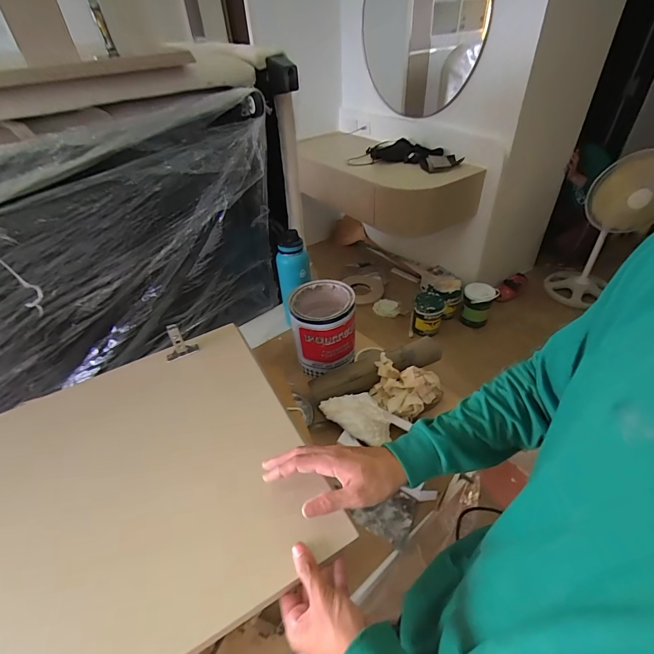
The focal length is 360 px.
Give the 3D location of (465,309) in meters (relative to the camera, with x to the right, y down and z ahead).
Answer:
(0.882, -0.110, 2.292)

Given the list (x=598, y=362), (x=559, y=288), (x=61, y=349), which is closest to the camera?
(x=598, y=362)

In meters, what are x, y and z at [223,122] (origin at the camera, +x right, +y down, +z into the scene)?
(-0.225, -0.445, 0.788)

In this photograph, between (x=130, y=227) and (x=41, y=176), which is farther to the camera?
(x=130, y=227)

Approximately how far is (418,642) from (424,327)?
5.904ft

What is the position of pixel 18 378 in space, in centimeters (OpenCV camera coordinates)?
(-67.6, 11.2, 79.2)

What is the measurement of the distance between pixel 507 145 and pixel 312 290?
1.720 m

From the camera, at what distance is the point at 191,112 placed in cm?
76.0

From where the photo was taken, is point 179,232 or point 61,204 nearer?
point 61,204

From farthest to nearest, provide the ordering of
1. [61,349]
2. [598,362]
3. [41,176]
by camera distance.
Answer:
[61,349] > [41,176] > [598,362]

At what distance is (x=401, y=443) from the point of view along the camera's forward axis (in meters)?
0.461

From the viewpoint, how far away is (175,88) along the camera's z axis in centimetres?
72.4

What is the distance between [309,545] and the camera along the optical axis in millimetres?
433

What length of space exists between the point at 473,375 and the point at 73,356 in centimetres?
199.9

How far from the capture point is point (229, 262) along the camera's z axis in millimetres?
963

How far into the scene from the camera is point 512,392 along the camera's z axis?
47.0 centimetres

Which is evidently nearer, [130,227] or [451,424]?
[451,424]

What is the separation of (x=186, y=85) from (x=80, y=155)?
0.270m

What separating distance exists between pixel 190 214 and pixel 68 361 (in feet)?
1.540

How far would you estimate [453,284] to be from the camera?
2312 millimetres

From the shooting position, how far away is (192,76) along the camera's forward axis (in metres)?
0.723

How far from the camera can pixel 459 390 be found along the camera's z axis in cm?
213.5

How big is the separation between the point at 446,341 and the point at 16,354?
6.777 ft
